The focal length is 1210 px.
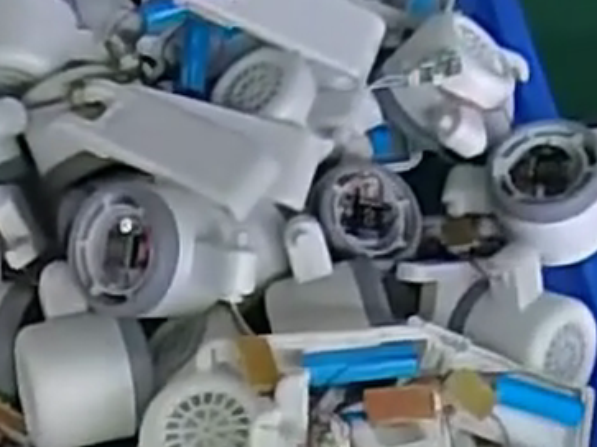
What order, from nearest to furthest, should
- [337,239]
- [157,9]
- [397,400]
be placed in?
[397,400] → [337,239] → [157,9]

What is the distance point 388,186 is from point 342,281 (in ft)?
0.257

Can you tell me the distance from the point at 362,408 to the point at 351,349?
2.8 centimetres

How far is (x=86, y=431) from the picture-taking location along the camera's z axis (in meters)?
0.518

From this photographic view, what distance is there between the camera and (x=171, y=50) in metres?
0.646

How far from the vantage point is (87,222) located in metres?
0.534

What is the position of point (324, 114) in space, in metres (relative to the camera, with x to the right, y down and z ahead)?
(0.013, -0.054, 0.609)

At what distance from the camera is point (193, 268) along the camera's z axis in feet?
1.695

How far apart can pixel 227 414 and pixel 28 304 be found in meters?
0.126

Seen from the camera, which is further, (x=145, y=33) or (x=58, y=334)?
(x=145, y=33)

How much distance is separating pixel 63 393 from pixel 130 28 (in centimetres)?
22.5

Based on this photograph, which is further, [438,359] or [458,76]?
[458,76]

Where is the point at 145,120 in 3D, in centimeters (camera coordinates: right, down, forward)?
(-7.2, -4.8, 56.4)

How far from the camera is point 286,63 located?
1.988 ft

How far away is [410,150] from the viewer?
65.4cm

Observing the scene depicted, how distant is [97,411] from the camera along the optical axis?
51.8 centimetres

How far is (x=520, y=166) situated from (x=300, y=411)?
0.678ft

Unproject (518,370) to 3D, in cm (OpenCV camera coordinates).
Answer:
(10.3, 6.9, 57.2)

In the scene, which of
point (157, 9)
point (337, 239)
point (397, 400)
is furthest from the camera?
point (157, 9)

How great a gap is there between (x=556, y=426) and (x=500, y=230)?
0.360 feet

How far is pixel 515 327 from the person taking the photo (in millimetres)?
586

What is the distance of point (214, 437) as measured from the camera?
1.594 ft

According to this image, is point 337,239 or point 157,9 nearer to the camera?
point 337,239
